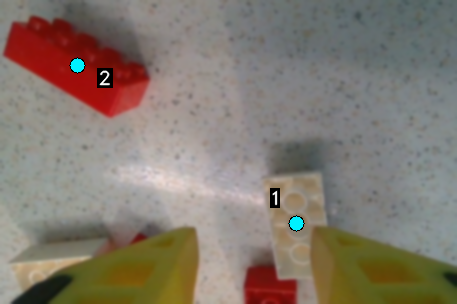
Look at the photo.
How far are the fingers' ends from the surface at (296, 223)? 8 cm
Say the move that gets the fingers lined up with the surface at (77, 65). left 9 cm / up 3 cm
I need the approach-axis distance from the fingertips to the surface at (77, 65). 8 cm
